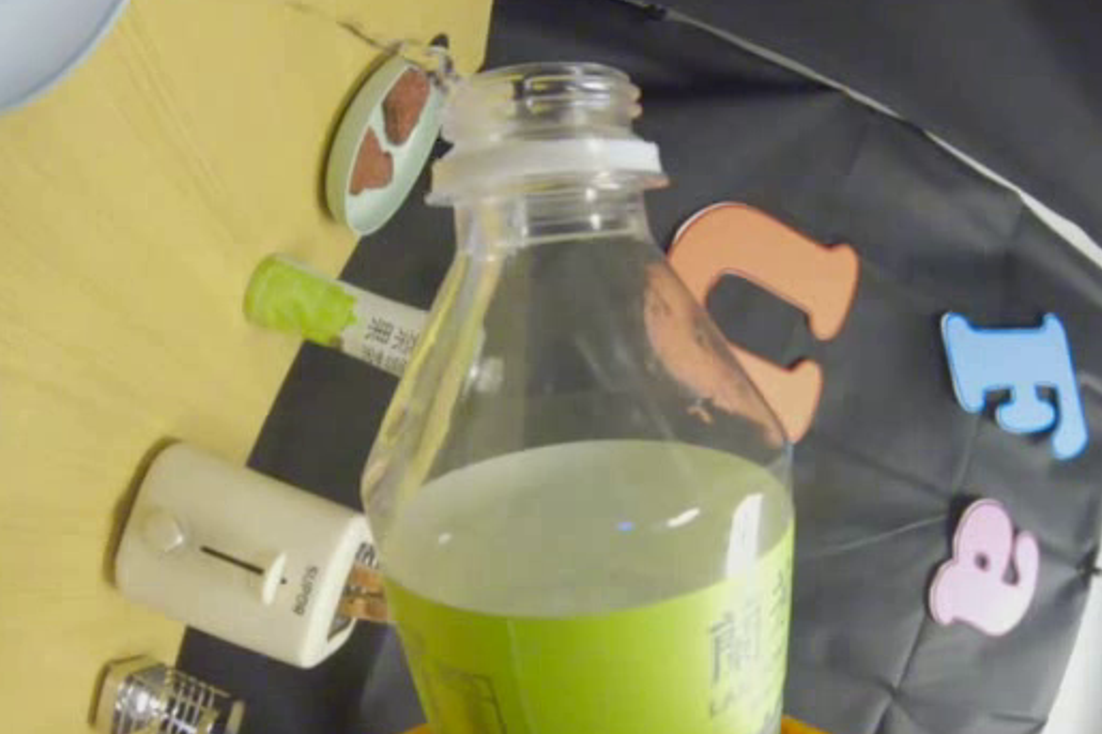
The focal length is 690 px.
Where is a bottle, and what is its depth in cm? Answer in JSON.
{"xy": [576, 478], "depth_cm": 8.4}
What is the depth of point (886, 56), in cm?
85.4
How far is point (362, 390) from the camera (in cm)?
71.8
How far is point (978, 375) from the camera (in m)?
1.02
